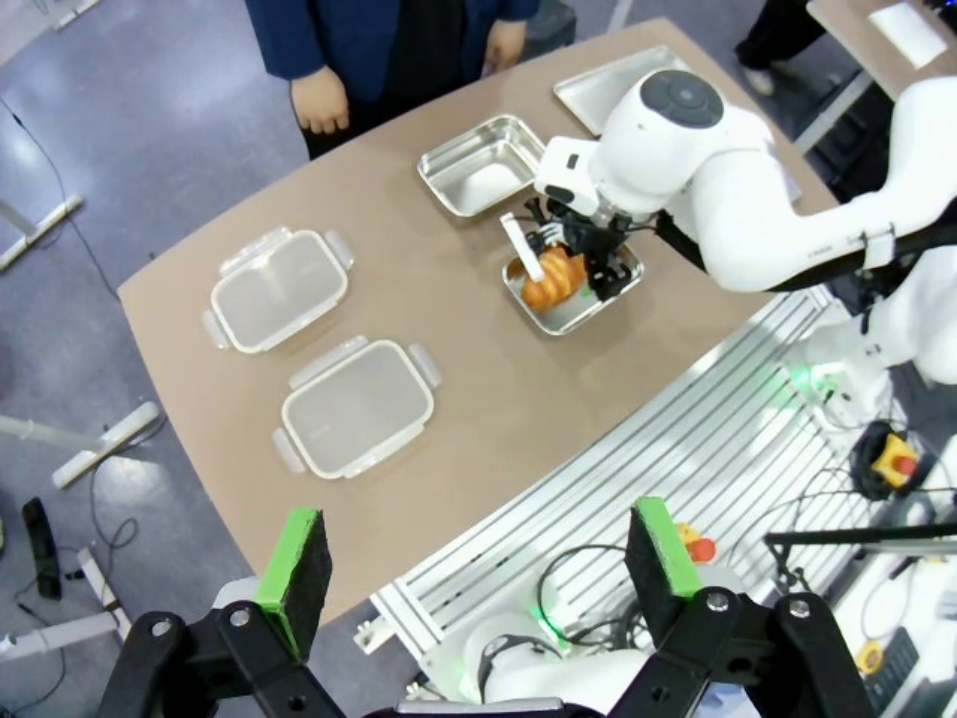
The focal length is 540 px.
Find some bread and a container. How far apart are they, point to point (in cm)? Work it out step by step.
Bread: at (565, 275), depth ≈ 66.1 cm
Container: at (361, 403), depth ≈ 71.3 cm
Gap in the image plane ≈ 31.0 cm
Depth gap = 71.3 - 66.1 = 5.2 cm
Straight-line distance = √(gap in the image plane² + depth gap²) = √(31.0² + 5.2²) = 31.4 cm
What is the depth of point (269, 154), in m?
1.778
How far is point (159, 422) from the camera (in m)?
1.525
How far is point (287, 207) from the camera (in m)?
0.773
